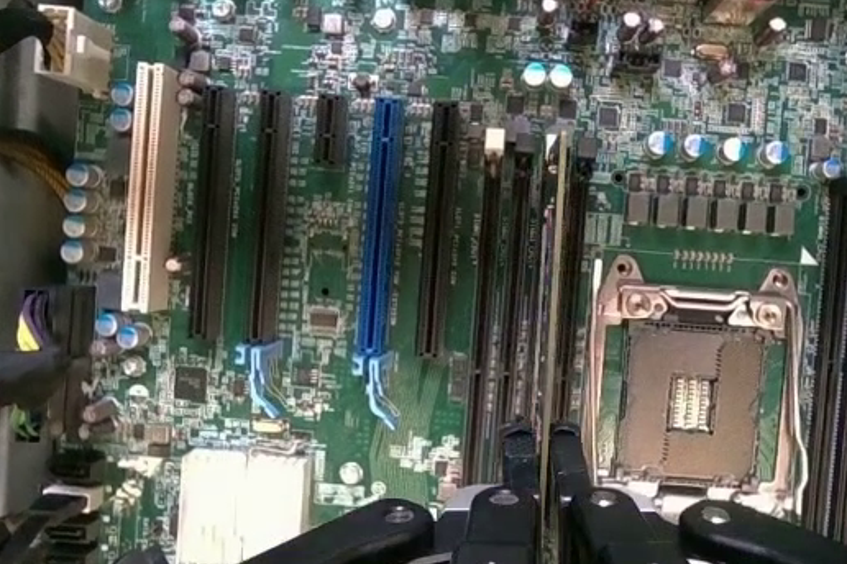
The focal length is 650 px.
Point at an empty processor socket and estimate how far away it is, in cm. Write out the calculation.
Position in the image: (695, 382)
Edge pixels: (684, 482), (697, 329)
Size in pixels = √((697 − 684)² + (482 − 329)²) = 154 px
True size ≈ 5.6 cm
Distance = focal length × true size ÷ size in pixels = 650 × 5.6 ÷ 154 = 23.6 cm
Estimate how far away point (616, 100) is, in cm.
23.2
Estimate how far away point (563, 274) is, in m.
0.230
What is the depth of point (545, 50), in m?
0.232
